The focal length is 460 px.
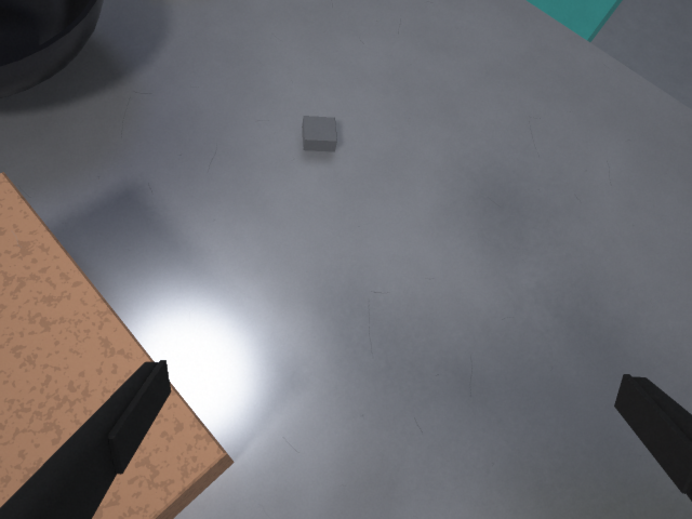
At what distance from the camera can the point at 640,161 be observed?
0.319 meters

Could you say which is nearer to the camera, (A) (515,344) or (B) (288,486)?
(B) (288,486)

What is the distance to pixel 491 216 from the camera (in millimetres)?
275

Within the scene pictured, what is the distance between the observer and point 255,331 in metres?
0.220

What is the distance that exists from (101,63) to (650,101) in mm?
385

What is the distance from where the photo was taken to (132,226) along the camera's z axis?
23.3cm

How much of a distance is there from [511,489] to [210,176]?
0.216m

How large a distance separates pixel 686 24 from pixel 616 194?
78.00 inches

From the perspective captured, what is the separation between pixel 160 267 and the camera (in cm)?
22.6

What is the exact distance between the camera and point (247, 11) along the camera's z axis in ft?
1.039

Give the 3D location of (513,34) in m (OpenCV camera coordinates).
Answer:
(0.130, -0.175, 0.358)

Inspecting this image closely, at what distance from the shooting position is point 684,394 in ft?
0.806

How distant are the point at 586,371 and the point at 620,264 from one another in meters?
0.076

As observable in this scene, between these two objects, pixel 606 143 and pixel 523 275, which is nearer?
pixel 523 275

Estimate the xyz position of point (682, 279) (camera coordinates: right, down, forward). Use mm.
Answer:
(204, 12, 280)

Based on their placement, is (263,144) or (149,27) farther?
(149,27)

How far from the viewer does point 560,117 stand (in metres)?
0.325
